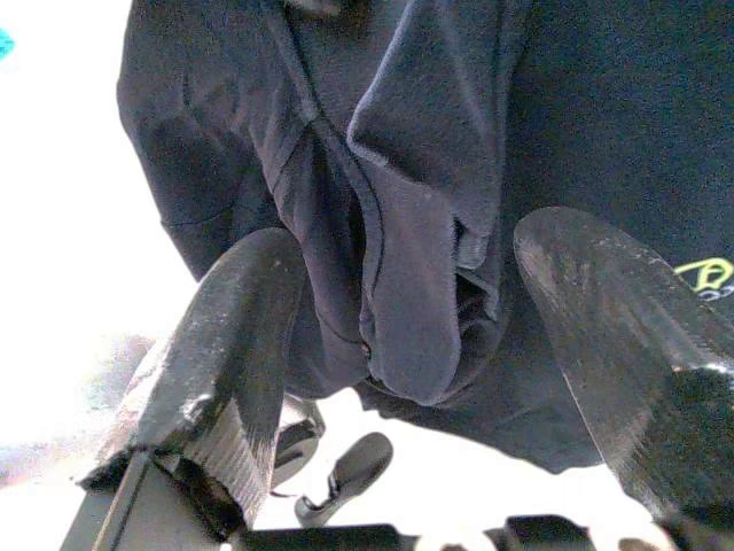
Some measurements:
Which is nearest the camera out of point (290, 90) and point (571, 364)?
point (571, 364)
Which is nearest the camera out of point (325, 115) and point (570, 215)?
point (570, 215)
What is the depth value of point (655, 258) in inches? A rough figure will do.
3 inches
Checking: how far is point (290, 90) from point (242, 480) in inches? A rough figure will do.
5 inches
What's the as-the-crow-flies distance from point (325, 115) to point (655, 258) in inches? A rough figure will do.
5 inches
